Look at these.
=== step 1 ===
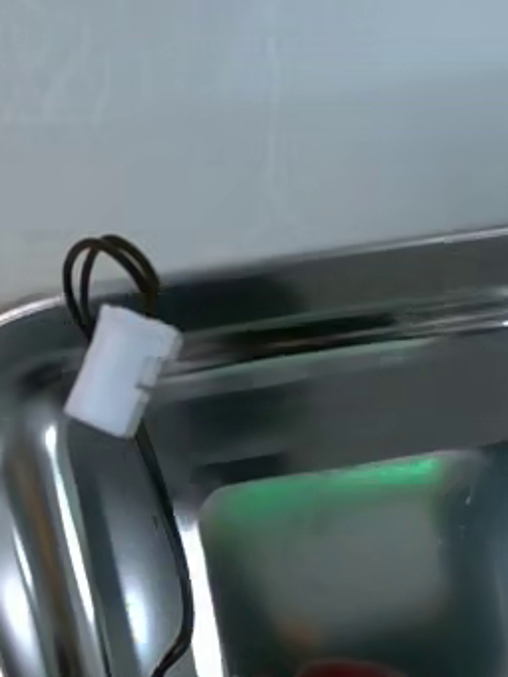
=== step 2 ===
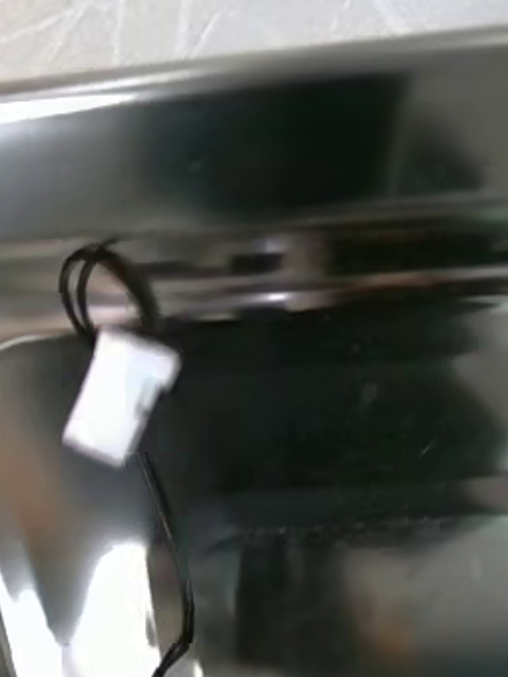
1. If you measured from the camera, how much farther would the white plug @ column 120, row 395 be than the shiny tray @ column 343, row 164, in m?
0.037 metres
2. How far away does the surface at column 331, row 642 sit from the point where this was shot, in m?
0.110 metres
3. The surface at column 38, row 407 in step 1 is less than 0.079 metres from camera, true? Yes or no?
No
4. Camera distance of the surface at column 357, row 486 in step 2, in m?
0.102 metres
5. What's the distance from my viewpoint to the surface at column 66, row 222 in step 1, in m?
0.167 metres
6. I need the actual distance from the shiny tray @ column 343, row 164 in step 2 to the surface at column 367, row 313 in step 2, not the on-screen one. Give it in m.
0.037 metres
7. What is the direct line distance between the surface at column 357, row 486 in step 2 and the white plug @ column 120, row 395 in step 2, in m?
0.033 metres
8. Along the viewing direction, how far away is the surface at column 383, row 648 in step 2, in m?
0.111 metres
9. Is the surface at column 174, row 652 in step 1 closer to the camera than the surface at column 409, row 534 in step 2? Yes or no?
No
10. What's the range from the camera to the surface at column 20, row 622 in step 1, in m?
0.169 metres
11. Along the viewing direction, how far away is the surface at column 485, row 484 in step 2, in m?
0.102 metres
